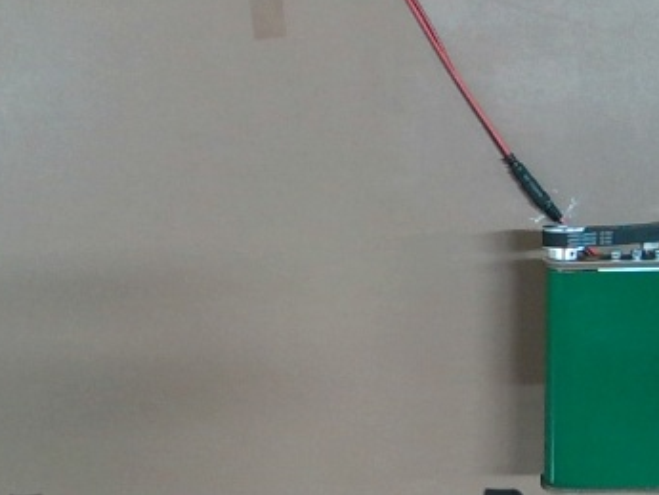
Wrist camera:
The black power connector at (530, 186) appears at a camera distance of 53.9 centimetres.
